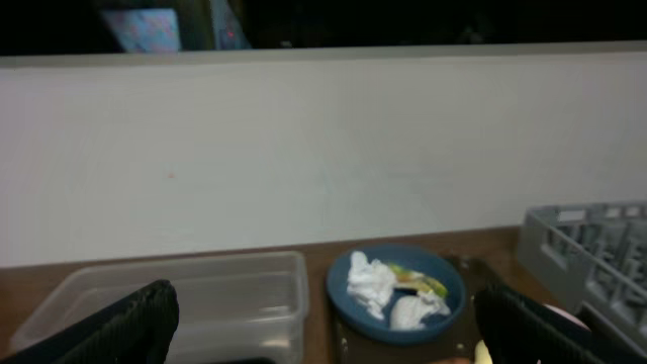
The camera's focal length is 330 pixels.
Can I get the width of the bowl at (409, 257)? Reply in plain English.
About 19.4 cm.
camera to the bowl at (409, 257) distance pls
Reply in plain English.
Its depth is about 57.0 cm.
